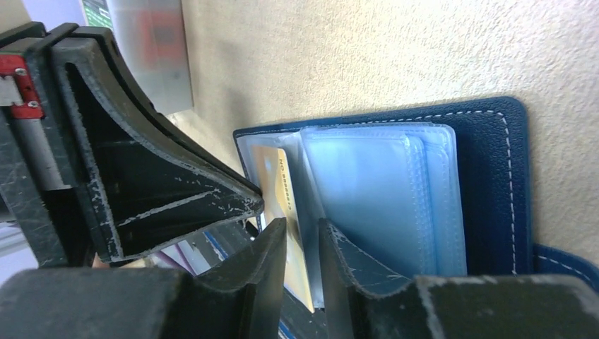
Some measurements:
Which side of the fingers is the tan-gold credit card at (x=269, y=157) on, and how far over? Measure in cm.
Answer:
Left by 1.6 cm.
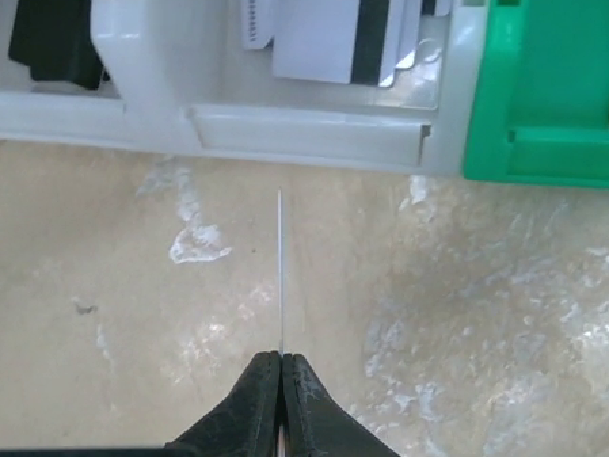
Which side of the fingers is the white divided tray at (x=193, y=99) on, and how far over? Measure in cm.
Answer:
Left by 3.8 cm.
